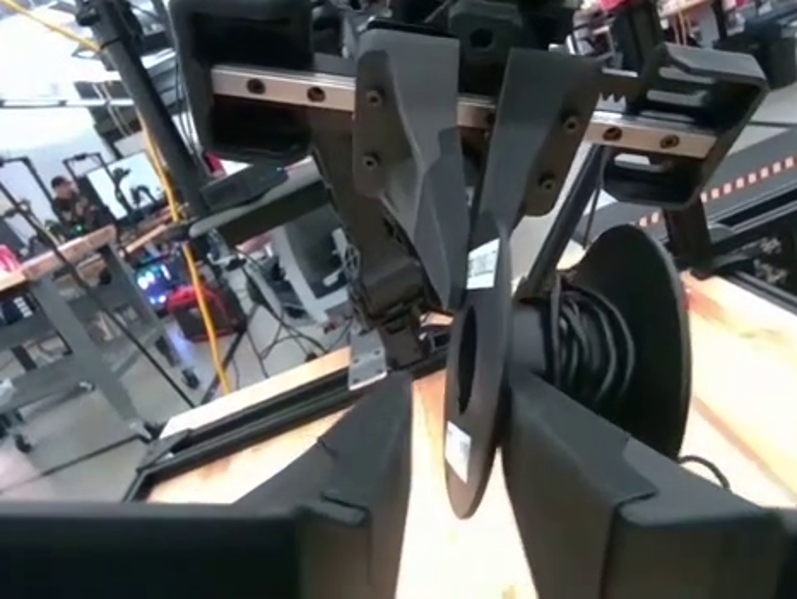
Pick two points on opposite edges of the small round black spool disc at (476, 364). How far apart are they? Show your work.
Real size ≈ 5.7 cm
Edges: (465, 518), (486, 243)
Apparent size = √((486 − 465)² + (518 − 243)²) = 276 px
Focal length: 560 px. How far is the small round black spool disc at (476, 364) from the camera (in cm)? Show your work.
Depth = focal length × real size / apparent size = 560 × 5.7 / 276 = 11.6 cm
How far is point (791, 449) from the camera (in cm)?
38.4
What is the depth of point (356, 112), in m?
0.172
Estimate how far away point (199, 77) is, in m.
0.177
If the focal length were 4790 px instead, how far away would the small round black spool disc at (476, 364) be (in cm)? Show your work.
Depth = focal length × real size / apparent size = 4790 × 5.7 / 276 = 98.9 cm
